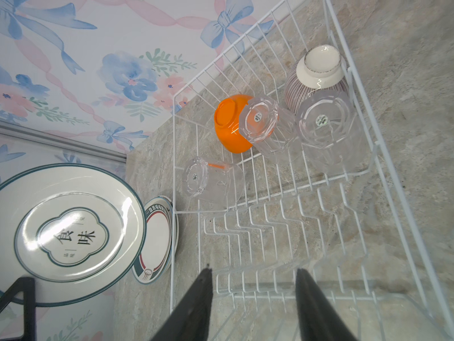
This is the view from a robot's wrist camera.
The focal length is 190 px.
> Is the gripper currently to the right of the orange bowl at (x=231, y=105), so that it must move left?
Yes.
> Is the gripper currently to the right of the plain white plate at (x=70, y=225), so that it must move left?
Yes.
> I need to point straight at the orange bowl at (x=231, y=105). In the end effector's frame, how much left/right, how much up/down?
3.8 centimeters left, 2.8 centimeters up.
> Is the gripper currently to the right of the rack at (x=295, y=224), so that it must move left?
No.
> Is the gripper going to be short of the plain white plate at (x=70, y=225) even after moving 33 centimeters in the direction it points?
No.
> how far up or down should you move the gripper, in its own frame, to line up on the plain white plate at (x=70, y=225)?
9.7 centimeters down.
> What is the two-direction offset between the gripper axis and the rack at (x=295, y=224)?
7.4 centimeters right, 13.4 centimeters down.
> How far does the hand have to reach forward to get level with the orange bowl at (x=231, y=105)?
Roughly 31.3 centimeters.
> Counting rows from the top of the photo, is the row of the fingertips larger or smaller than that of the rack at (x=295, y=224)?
Larger.
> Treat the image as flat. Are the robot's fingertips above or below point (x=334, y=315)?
Above.
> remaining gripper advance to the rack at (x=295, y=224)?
Roughly 18.9 centimeters.
